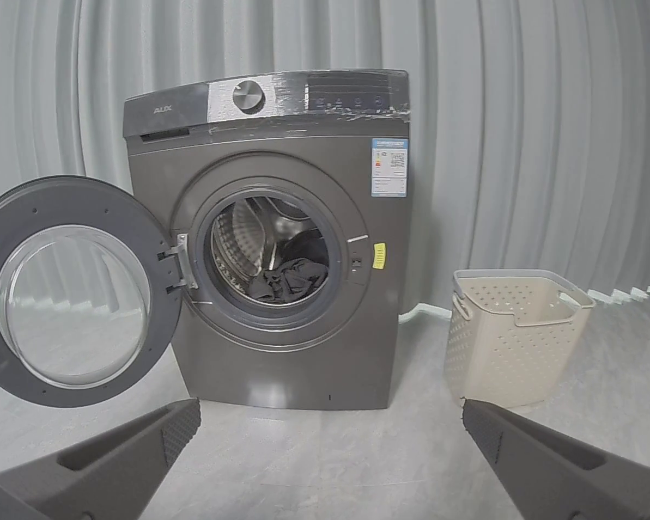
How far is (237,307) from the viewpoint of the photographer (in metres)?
0.653

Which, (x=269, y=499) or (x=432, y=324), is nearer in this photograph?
(x=269, y=499)

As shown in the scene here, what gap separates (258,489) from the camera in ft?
1.739

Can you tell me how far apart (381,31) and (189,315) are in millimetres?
1143

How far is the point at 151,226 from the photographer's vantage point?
1.653ft

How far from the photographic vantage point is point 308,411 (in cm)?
75.5

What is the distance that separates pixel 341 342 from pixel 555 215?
116.3 centimetres

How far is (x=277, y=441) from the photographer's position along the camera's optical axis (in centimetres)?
65.8

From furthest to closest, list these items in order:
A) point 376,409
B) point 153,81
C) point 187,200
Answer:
point 153,81
point 376,409
point 187,200

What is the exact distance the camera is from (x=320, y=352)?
664 mm

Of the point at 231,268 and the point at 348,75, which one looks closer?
the point at 348,75

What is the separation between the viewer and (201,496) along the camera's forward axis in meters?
0.498

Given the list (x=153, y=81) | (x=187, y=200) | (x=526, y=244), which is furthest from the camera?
(x=526, y=244)

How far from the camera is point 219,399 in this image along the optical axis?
2.470 feet

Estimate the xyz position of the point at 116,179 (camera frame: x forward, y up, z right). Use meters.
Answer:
(1.044, 0.354, -0.913)

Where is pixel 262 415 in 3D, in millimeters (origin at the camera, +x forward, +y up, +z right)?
(739, -447, -178)

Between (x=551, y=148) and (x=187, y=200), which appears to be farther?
(x=551, y=148)

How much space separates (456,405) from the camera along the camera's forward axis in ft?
2.421

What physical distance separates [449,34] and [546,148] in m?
0.618

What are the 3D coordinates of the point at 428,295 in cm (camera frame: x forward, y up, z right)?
(124.4, -16.5, 47.2)

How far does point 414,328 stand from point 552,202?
0.852 m

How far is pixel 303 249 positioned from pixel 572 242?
1.289 meters

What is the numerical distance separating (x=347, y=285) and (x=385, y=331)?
14.7 centimetres
